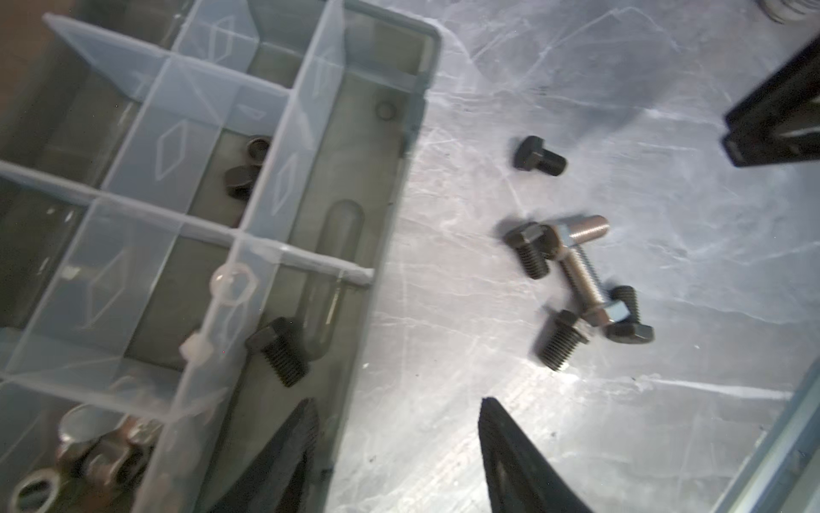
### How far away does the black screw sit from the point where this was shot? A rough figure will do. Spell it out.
Six inches.

